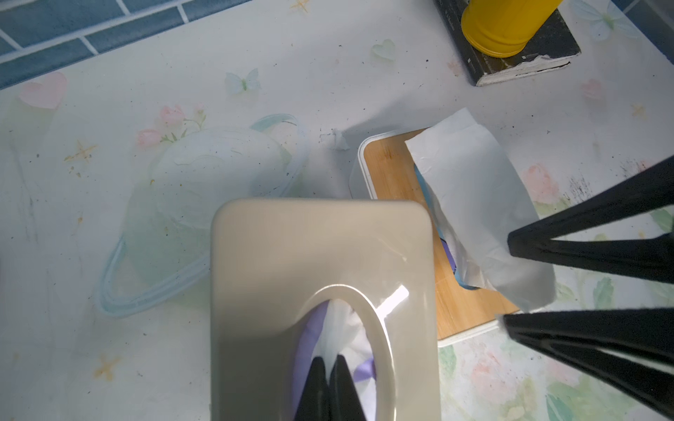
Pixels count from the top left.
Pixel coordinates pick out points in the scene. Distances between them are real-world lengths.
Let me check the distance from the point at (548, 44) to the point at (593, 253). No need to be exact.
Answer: Roughly 0.36m in a straight line.
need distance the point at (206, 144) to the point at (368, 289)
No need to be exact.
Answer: The distance is about 0.26m.
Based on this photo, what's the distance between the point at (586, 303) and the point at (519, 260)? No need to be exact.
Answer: Straight line: 0.21m.
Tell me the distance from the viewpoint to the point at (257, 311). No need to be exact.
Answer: Somewhere near 0.10m.
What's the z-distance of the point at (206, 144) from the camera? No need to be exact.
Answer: 0.28m from the camera.
